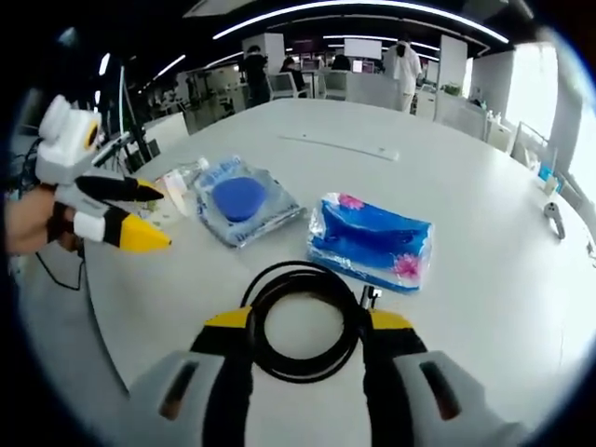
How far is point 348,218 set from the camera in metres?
0.22

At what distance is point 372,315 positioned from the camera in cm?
9.2

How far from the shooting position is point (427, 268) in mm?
191

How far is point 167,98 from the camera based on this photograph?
10.636 feet

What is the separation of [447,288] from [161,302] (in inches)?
13.10

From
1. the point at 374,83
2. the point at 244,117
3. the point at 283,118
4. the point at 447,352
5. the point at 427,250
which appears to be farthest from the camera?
the point at 374,83

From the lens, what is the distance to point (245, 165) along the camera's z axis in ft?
1.12

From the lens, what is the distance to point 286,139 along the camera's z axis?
1.524 feet

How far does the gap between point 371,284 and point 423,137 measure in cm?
54.1

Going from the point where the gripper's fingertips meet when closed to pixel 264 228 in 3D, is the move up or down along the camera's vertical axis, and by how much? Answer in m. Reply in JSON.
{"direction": "up", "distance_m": 0.053}

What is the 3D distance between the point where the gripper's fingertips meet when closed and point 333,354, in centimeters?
5.2

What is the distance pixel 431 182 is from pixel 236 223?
0.34 meters

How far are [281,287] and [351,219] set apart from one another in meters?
0.11

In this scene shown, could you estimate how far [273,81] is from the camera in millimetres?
2253

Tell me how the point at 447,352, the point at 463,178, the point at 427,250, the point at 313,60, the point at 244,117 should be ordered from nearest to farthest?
1. the point at 447,352
2. the point at 427,250
3. the point at 463,178
4. the point at 244,117
5. the point at 313,60

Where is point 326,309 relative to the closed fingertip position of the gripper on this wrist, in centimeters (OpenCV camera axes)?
(0.8, 2.3, 4.4)

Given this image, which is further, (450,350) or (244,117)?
(244,117)

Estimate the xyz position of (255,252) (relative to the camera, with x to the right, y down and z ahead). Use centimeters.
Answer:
(-5.9, 3.1, 22.3)

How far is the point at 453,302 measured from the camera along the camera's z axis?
0.16 meters

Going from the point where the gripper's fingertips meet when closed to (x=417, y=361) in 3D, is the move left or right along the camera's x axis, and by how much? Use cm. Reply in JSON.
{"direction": "right", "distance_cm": 3.1}

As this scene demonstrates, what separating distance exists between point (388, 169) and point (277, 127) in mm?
376

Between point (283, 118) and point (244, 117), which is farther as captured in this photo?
point (244, 117)

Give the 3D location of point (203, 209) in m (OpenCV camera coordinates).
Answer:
(-0.162, -0.027, 0.278)

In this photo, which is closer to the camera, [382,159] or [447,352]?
[447,352]

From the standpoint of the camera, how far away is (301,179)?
0.33 metres

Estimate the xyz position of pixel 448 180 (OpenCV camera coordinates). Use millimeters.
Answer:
(293, -95, 317)

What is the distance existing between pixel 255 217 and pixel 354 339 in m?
0.19
